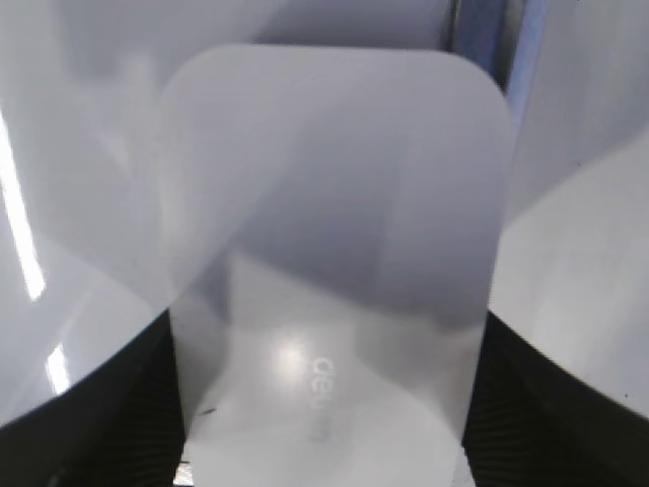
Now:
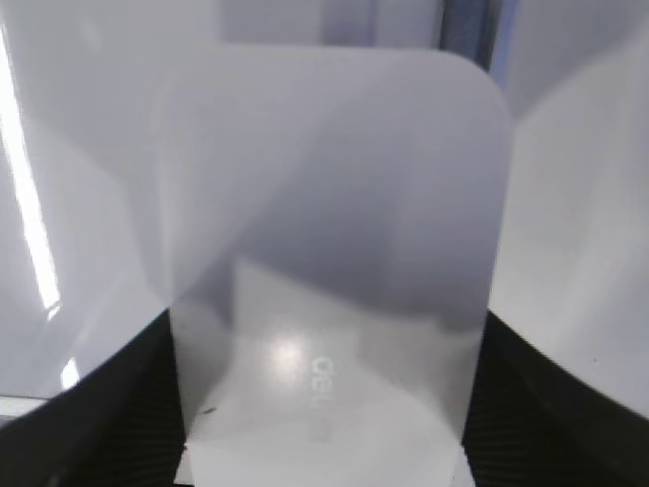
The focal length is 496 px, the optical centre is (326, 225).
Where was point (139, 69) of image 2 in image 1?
[70, 53]
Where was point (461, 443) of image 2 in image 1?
on the gripper
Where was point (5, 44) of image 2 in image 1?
out of view
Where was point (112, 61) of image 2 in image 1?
[35, 44]
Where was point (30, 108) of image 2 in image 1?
out of view
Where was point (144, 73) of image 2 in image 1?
[76, 59]
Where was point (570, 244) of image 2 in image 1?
[603, 263]
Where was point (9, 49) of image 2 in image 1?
out of view
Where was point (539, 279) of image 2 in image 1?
[565, 304]
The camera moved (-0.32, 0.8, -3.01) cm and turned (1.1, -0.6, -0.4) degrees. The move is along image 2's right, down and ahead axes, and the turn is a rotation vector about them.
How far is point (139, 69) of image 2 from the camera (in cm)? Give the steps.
Same point in image 1: (70, 53)
Lens distortion: small
Corrected for the turn = (70, 53) rotated by (-1.1, 0.6, 0.4) degrees = (79, 63)
Disparity in x = 79 - 139 = -60 px
Pixels from centre = 79 - 326 = -247 px
Depth = (focal length * move right - pixels from centre * move ahead) / disparity = (496 * (-0.32) - (-247) * (-3.01)) / (-60) = (-158.72 - 743.47) / (-60) = -902.19 / (-60) = 15.0 cm
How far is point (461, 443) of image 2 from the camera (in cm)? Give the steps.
Same point in image 1: it moves with the camera, so can't triangulate
Estimated depth: about 10.9 cm
